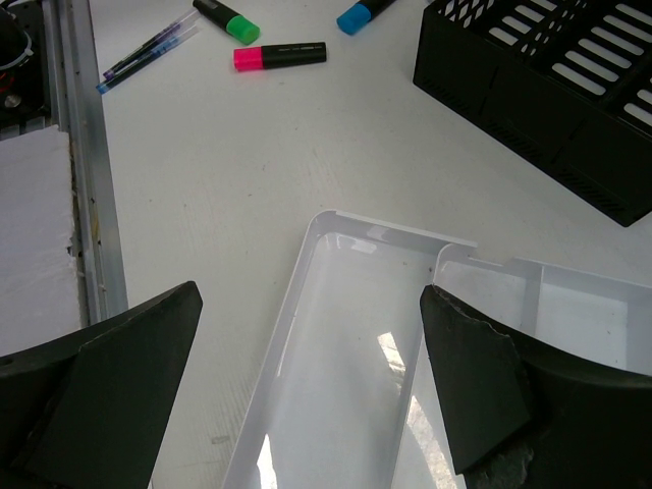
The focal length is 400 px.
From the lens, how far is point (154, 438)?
113 mm

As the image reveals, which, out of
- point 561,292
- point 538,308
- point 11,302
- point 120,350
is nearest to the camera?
point 120,350

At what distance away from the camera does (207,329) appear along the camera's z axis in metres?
0.34

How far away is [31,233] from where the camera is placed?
39.4cm

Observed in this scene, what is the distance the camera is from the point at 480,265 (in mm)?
338

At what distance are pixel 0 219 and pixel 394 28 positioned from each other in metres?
0.48

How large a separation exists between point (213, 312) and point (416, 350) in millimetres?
176

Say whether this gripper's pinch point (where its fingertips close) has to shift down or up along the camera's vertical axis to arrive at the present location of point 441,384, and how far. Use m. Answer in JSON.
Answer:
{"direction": "down", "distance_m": 0.026}

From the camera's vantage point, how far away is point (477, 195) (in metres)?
0.37

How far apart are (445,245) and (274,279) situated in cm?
15.0

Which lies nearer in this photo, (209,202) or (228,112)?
(209,202)

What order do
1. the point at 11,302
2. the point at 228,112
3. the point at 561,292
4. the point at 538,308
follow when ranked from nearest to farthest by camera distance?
the point at 538,308, the point at 561,292, the point at 11,302, the point at 228,112

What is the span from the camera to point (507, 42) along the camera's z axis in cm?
43.8

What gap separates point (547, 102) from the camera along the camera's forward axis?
12.71 inches

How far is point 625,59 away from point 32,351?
54.9 centimetres

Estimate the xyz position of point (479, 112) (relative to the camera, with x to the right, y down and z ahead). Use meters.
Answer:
(0.149, -0.135, 0.387)

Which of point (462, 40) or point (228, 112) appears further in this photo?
point (228, 112)

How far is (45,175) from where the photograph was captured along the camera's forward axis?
16.58 inches

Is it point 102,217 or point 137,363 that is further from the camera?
point 102,217

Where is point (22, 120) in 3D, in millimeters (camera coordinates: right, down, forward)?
(-352, -151, 458)

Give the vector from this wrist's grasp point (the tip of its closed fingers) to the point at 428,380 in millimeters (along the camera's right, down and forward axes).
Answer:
(86, 85, 162)

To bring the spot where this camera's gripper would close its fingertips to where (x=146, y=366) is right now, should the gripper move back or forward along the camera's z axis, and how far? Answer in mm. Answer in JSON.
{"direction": "back", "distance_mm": 42}

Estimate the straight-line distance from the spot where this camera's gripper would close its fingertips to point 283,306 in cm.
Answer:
17.0

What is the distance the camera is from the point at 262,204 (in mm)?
388

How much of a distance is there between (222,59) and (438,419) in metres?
0.44

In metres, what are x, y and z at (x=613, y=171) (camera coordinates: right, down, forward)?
(0.235, -0.064, 0.322)

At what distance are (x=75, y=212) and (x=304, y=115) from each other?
25.6cm
